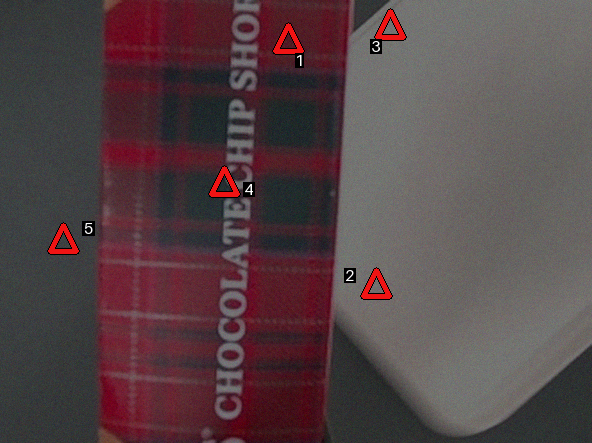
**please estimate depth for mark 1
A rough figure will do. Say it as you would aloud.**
Eleven centimetres.

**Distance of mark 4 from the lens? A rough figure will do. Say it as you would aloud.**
Eleven centimetres.

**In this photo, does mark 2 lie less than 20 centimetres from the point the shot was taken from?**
No.

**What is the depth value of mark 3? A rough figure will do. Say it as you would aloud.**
Forty-three centimetres.

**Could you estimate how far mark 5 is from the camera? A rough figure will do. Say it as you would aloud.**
Forty-four centimetres.

